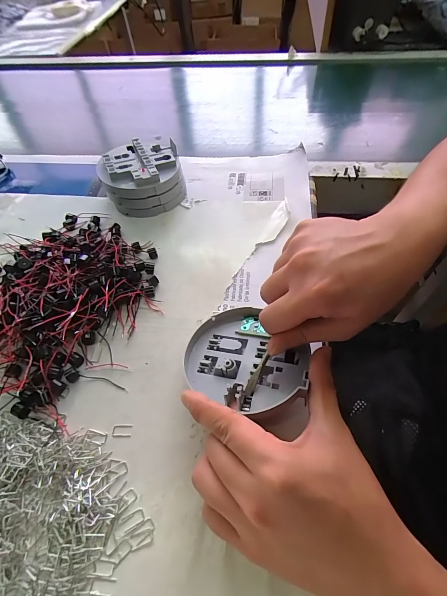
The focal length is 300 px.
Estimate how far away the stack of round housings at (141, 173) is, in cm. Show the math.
Opposite edges: (98, 177), (184, 177)
Physical span: about 11.4 cm
Span in the image = 184 - 98 = 86 px
Depth = focal length * physical span / span in the image = 300 * 11.4 / 86 = 39.8 cm
